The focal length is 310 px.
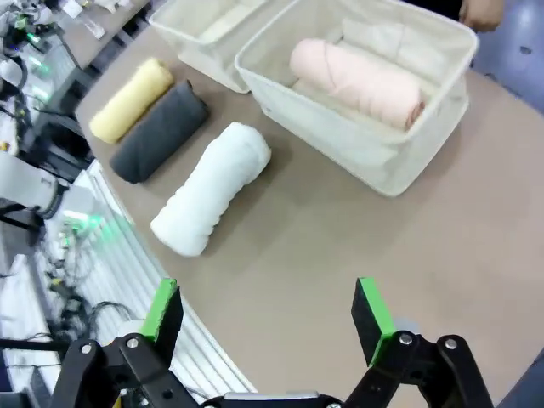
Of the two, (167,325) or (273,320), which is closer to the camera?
(167,325)

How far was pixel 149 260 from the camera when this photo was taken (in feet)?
2.294

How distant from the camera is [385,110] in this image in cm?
37.7

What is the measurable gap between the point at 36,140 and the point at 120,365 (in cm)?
203.2

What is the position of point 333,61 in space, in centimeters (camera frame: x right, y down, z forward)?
(8.9, -21.8, 41.4)

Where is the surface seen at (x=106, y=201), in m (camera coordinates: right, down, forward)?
(-0.486, -0.028, 0.820)

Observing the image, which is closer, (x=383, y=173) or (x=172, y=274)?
(x=383, y=173)

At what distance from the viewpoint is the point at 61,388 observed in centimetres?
6.5

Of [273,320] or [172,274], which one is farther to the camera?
[172,274]

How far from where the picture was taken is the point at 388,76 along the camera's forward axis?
1.265 ft

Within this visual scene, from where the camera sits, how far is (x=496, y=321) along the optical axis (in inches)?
11.64

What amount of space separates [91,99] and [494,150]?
3.220 ft

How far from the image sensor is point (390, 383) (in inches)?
2.98

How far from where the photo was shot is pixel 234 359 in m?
0.408

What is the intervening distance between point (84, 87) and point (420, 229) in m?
1.817

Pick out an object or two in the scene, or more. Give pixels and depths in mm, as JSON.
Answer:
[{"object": "cream canvas basket", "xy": [365, 153], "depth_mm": 324}, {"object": "white terry towel roll", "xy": [213, 188], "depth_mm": 422}, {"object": "bare tan bench", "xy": [382, 246], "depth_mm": 382}, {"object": "dark grey terry towel roll", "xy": [159, 131], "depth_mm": 514}, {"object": "pale yellow terry towel roll", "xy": [130, 101], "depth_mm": 587}, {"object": "pale pink terry towel roll", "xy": [357, 81], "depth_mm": 398}]

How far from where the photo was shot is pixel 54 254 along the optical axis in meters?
0.824

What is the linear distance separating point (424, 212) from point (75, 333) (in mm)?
909
